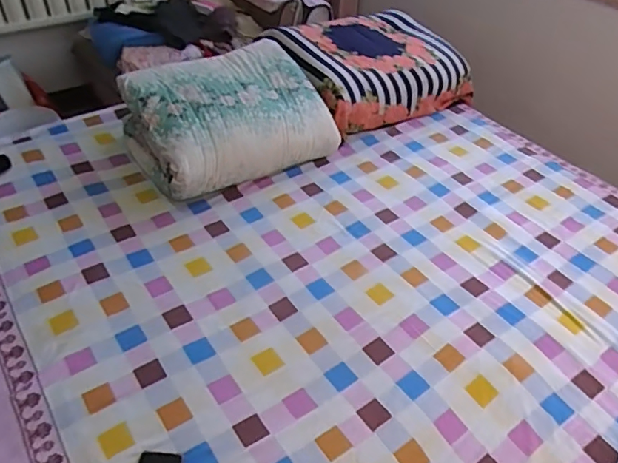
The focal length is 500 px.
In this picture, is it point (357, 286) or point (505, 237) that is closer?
point (357, 286)

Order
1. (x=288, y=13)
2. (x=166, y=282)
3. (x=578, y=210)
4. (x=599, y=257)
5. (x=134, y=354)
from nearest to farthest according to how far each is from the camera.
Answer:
(x=134, y=354) < (x=166, y=282) < (x=599, y=257) < (x=578, y=210) < (x=288, y=13)

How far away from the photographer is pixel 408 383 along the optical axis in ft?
3.357

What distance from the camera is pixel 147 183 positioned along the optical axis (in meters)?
1.383

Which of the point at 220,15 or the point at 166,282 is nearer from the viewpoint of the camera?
the point at 166,282

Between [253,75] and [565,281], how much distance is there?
99.9 cm

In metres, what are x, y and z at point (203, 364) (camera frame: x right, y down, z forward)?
(-0.214, 0.269, 1.020)

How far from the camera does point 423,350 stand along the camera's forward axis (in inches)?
42.16

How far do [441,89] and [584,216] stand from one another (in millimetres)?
635

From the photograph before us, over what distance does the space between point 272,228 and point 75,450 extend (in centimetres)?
65.0

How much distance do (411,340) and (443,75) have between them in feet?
3.322

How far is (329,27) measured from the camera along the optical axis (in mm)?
1755

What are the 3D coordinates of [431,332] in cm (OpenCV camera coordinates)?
(27.2, 22.3, 110.0)

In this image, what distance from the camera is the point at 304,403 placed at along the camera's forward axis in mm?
988

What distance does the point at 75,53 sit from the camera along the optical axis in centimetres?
199.4

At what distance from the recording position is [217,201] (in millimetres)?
1350

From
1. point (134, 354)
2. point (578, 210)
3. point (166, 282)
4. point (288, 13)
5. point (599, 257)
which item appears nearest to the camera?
point (134, 354)

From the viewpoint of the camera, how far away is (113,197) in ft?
4.296

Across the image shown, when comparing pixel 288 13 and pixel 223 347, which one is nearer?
pixel 223 347

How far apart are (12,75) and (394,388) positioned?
189.0 cm

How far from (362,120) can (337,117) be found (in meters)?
0.109

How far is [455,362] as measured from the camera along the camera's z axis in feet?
3.447

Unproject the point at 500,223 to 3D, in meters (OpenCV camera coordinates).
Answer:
(0.524, -0.021, 1.353)
